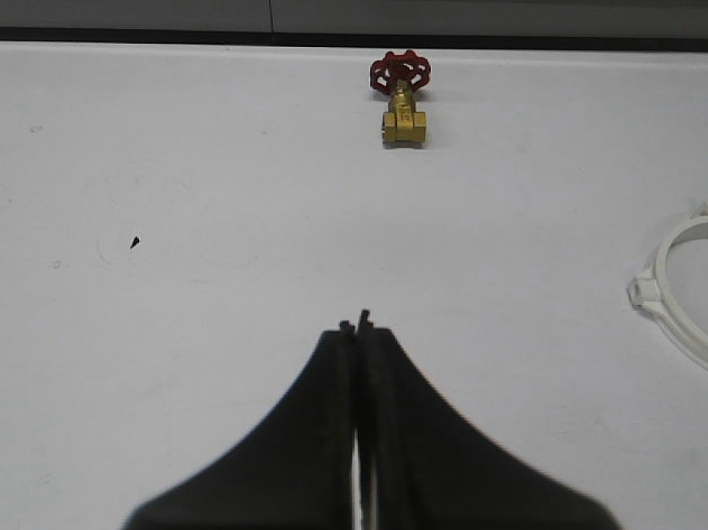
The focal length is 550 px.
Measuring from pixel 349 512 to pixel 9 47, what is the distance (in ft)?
1.938

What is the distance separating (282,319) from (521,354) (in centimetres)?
15.5

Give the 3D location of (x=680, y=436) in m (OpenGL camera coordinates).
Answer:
(0.190, -0.100, -0.328)

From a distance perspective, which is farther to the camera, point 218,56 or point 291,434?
point 218,56

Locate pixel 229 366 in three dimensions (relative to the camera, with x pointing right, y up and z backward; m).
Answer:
(-0.077, -0.063, -0.344)

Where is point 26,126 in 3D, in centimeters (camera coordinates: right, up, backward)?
(-26.9, 11.5, -45.1)

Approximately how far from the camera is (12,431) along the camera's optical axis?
0.318 metres

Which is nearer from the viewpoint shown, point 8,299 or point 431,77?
point 8,299

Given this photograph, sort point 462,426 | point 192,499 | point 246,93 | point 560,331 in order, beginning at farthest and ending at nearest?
1. point 246,93
2. point 560,331
3. point 462,426
4. point 192,499

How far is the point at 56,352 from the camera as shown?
34.5cm

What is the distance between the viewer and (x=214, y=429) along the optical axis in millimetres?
323

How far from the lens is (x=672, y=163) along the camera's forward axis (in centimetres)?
45.0

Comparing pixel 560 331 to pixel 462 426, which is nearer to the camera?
pixel 462 426

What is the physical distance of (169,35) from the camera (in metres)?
0.520

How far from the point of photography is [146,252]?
38.7 centimetres

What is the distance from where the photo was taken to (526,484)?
0.065m

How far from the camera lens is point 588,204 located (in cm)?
42.4

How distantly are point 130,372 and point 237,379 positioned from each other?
65 mm

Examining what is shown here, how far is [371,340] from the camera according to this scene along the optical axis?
0.368ft

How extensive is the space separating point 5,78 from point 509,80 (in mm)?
453

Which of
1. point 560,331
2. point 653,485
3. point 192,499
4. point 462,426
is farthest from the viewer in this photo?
point 560,331

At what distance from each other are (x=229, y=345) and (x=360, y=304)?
89 millimetres

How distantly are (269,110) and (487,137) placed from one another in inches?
7.39
